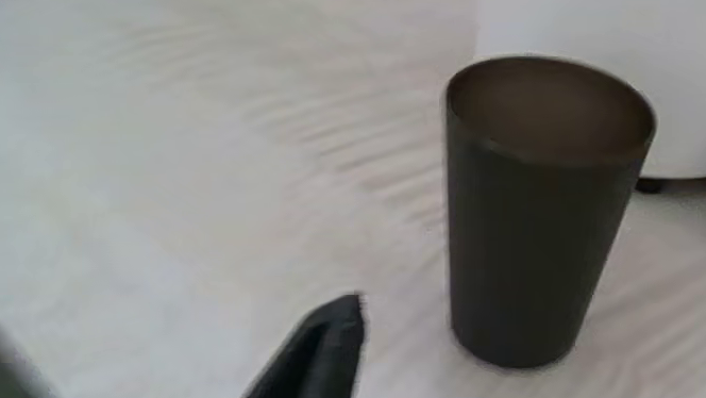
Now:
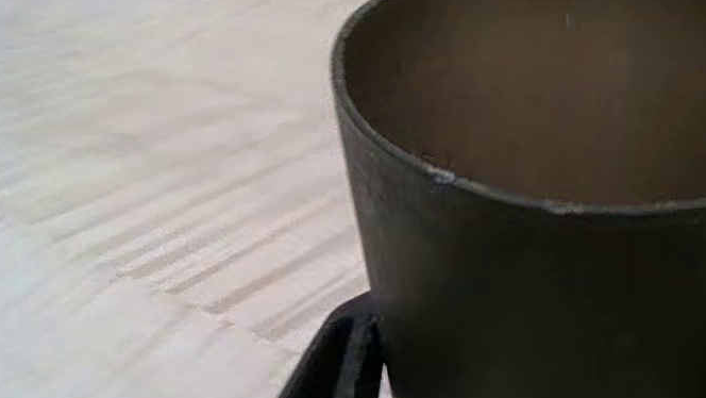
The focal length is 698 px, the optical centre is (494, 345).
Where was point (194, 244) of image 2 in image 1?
[330, 131]
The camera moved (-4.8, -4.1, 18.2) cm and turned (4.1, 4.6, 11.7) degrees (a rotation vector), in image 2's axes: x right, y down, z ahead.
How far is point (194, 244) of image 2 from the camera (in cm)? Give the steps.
Same point in image 1: (330, 131)
Lens distortion: small
Without the rotation = (330, 131) rotated by (-4.1, -4.6, -11.7) degrees = (238, 223)
Shift in x = 238 - 194 = 44 px
Pixels from centre = 238 - 494 = -256 px
Depth = (focal length · move right - pixels from centre · move ahead) / shift = (698 · (-4.8) - (-256) · 18.2) / 44 = (-3350.4 - (-4659.2)) / 44 = 1308.8 / 44 = 29.7 cm
